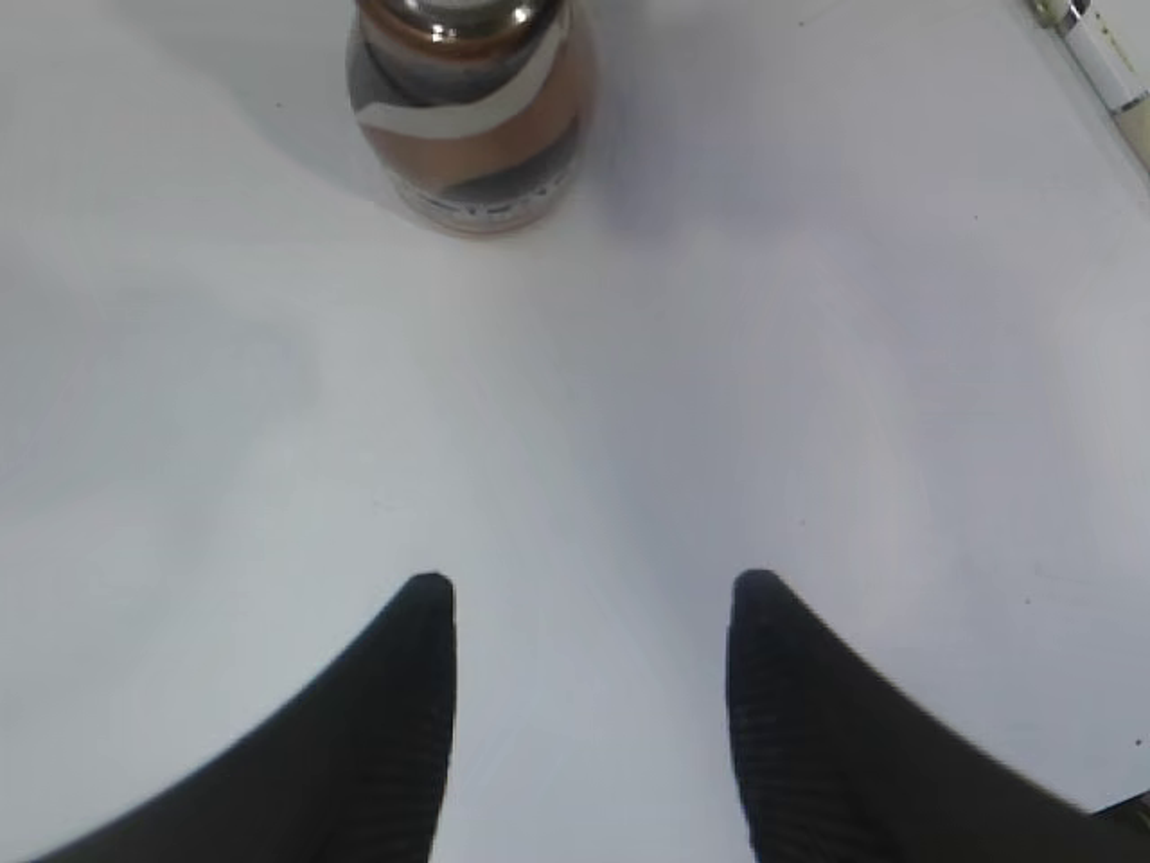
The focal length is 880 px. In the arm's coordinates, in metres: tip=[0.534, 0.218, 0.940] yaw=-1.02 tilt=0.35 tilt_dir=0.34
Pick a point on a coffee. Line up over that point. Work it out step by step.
Coffee: at (471, 108)
Going straight down, the gripper lands at: (547, 484)
Error right in the image ≈ -0.019 m
Error up in the image ≈ 0.088 m
Image right, in the arm's axes = (cos(yaw), sin(yaw)) = (cos(-1.02), sin(-1.02)) = (0.523, -0.852)
Image up, in the arm's axes = (-sin(yaw), cos(yaw)) = (0.852, 0.523)
Move = error right × image right + error up × image up = -0.019 × (0.523, -0.852) + 0.088 × (0.852, 0.523) = (0.065, 0.062) m
Target = tip + move = (0.534, 0.218) + (0.065, 0.062) = (0.599, 0.280) m
Distance to move = √(0.065² + 0.062²) = 0.090 m
Already lined up (within 0.02 m)? 0.090 ≥ 0.02, so no
